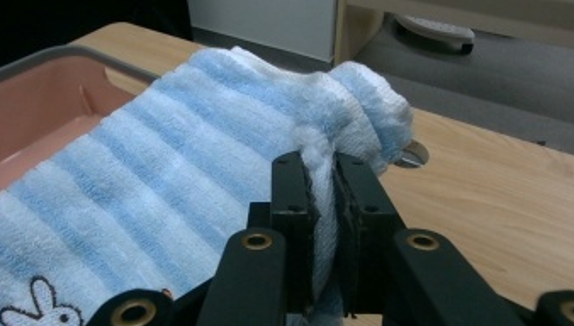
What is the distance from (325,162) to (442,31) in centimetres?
182.9

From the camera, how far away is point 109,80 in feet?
1.31

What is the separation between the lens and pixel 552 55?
1717mm

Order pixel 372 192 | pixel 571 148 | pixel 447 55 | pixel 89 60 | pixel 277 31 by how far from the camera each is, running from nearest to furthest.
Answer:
pixel 372 192 → pixel 89 60 → pixel 571 148 → pixel 277 31 → pixel 447 55

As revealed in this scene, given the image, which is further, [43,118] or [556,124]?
[556,124]

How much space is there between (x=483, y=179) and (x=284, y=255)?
35.8 cm

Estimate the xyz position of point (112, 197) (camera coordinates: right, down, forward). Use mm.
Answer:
(-66, 13, 140)

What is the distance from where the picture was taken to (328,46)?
151.5 centimetres

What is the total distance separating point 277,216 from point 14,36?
5.333ft

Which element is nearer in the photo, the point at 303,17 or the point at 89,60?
the point at 89,60

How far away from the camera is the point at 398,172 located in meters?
0.37

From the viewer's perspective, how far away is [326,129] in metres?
0.12

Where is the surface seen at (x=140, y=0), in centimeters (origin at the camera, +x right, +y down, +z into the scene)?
(-59.0, -65.3, 146.8)

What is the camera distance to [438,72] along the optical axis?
1.62m

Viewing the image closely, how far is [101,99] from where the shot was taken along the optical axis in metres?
0.42

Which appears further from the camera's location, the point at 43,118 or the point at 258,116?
the point at 43,118

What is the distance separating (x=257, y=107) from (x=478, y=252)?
24.7 centimetres

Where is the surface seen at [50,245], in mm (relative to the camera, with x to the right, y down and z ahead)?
(-78, 27, 121)

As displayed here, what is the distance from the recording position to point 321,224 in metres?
0.09

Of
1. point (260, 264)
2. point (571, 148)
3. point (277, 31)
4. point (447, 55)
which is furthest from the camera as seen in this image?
point (447, 55)

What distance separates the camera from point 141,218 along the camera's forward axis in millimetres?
134

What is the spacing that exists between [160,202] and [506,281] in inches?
10.88

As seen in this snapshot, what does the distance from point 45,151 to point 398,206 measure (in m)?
0.37
